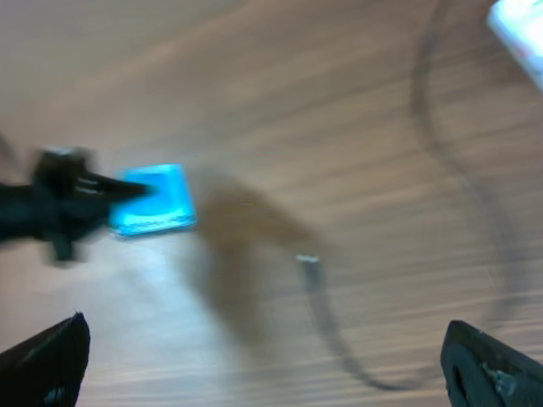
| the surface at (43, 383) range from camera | 8 cm |
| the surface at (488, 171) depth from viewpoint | 40 cm |
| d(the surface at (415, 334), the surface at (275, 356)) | 15 cm |
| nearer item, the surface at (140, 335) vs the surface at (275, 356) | the surface at (275, 356) |
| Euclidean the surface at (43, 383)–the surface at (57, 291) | 57 cm |
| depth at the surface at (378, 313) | 39 cm |
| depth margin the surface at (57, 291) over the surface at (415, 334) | 18 cm |
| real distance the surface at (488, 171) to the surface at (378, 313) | 19 cm |
